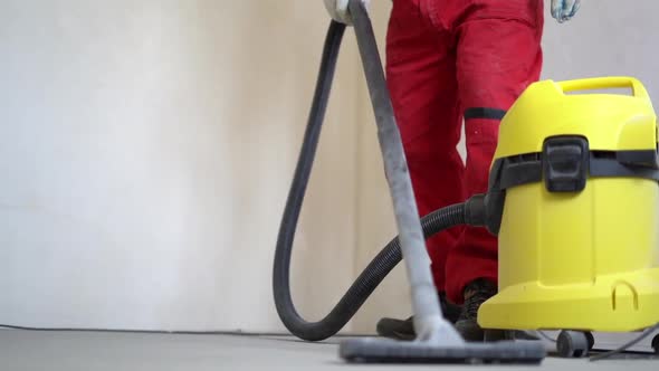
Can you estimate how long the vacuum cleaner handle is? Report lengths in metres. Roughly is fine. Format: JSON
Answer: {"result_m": 0.2}
